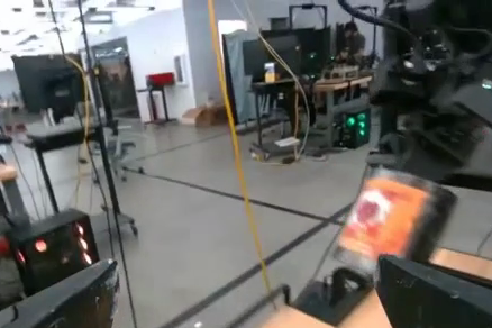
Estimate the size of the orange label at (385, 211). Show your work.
Physical size ~ 6.7 cm
Endpoints: (367, 256), (398, 181)
Apparent size = sqrt((398 - 367)**2 + (256 - 181)**2) = 81 px
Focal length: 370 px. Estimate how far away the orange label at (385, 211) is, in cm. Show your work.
Depth = focal length * physical size / apparent size = 370 * 6.7 / 81 = 30.6 cm
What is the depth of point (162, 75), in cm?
595.4
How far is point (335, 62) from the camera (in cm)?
506.9
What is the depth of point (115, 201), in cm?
314.5
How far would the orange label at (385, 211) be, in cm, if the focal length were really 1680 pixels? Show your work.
Depth = focal length * physical size / apparent size = 1680 * 6.7 / 81 = 139.0 cm
